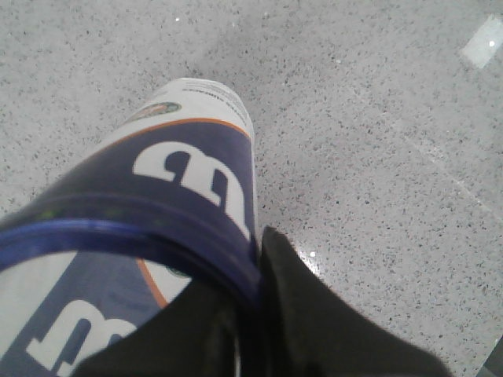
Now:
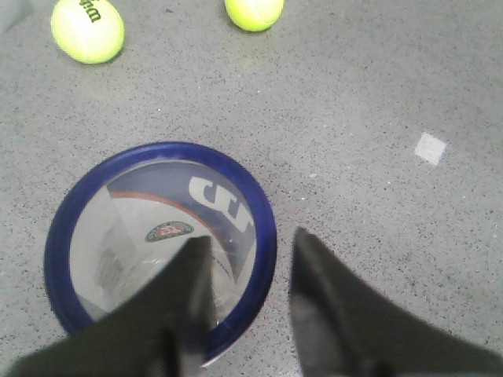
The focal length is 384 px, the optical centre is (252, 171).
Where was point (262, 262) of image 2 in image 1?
moved
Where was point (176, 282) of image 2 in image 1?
on the gripper
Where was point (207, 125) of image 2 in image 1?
out of view
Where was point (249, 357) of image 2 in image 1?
[282, 108]
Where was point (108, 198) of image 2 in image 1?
out of view
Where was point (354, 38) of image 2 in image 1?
out of view
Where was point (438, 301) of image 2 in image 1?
[490, 88]
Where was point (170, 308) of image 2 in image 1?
on the gripper
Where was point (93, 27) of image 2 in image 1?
out of view
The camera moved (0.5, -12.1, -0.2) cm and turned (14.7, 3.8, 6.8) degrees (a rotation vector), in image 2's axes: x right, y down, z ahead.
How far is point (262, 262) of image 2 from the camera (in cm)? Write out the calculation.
Match in image 1: it moved, so can't triangulate
Estimated depth ≈ 13.2 cm
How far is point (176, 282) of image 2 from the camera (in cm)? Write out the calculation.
Match in image 1: it moves with the camera, so can't triangulate
Estimated depth ≈ 8.9 cm
